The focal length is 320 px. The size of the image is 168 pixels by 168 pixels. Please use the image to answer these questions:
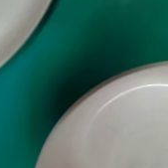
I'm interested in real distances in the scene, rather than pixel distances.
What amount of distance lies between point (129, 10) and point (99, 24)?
0.054ft

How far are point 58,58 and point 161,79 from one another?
2.12 inches

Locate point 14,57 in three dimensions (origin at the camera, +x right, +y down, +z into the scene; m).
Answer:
(-0.036, -0.014, 0.170)

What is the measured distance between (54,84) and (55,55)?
15 millimetres

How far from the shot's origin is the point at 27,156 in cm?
17.9

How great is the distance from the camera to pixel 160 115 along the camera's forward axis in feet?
0.545

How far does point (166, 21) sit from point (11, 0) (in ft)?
0.252

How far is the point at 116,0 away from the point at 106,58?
0.096 ft

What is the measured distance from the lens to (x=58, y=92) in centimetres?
17.2

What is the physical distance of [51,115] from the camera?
17.4 centimetres

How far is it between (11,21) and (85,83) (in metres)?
0.048

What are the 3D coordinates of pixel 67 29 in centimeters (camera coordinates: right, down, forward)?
(-0.8, -2.8, 16.6)

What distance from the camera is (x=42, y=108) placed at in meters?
0.174

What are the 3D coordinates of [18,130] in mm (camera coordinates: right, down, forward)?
(-35, 25, 177)

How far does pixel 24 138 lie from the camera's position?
0.177 metres

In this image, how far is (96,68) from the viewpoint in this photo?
169 mm

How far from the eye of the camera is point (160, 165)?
17.1 cm

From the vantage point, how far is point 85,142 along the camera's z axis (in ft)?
0.539
